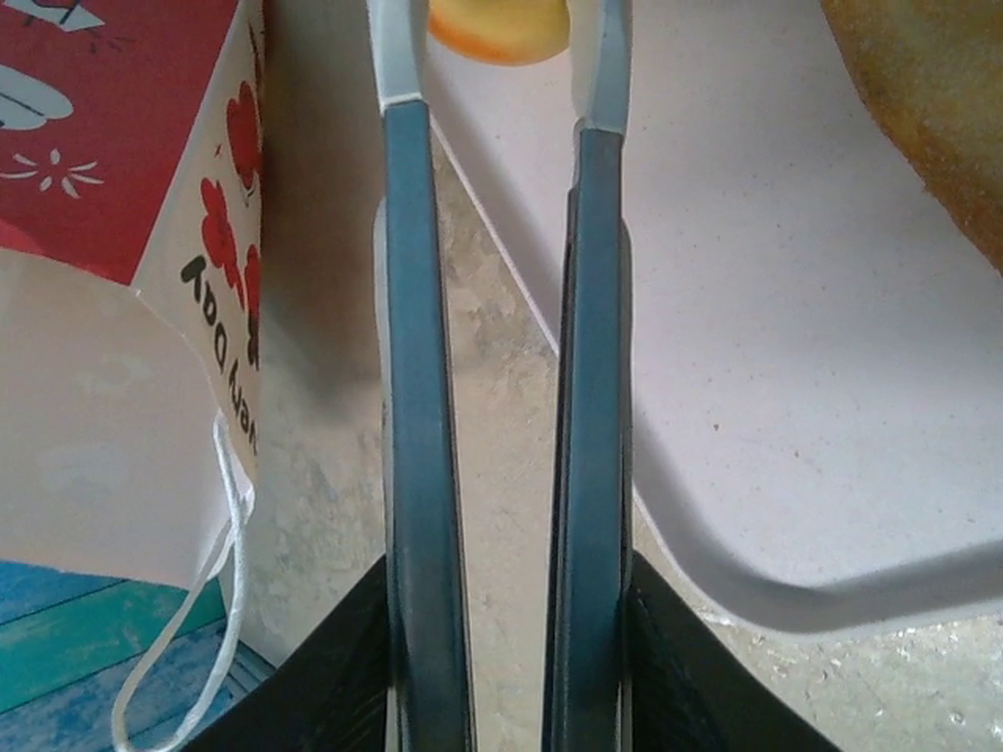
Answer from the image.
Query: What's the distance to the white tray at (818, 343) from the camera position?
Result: Around 0.148 meters.
